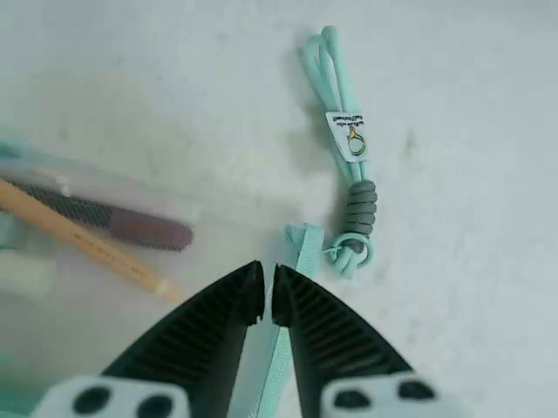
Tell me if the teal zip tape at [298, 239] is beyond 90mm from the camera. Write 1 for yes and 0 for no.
1

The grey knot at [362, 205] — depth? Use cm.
~22cm

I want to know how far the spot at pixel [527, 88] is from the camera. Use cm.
~25cm

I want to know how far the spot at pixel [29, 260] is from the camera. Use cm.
~20cm

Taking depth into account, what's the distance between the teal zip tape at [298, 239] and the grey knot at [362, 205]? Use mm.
~41mm

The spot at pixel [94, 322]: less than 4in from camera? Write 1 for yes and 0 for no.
0

